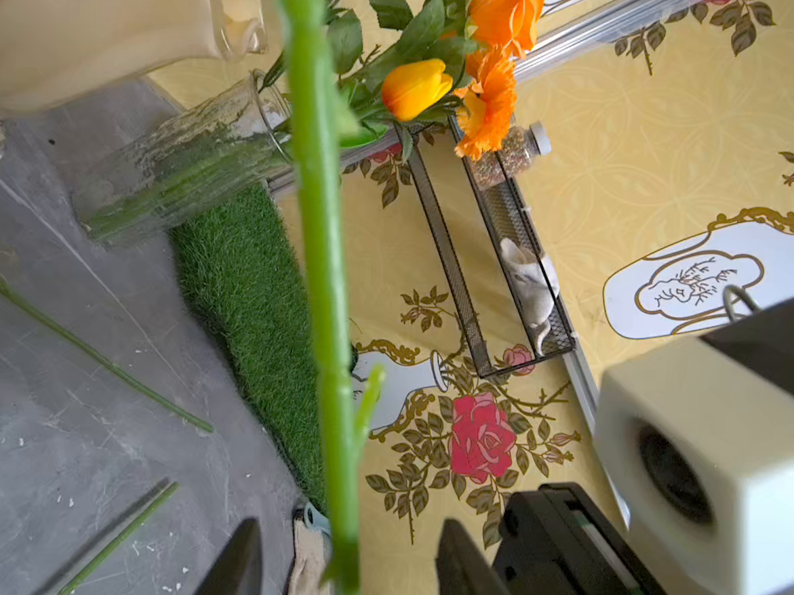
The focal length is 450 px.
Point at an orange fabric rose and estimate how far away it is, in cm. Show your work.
Position in the image: (491, 93)
Opposite edges: (463, 103), (516, 102)
Apparent span = √((516 − 463)² + (103 − 102)²) = 53 px
Actual span ≈ 3.7 cm
Distance = focal length × actual span / apparent span = 450 × 3.7 / 53 = 31.4 cm
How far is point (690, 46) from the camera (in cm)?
72.5
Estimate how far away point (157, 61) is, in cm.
25.8
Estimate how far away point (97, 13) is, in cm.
23.2
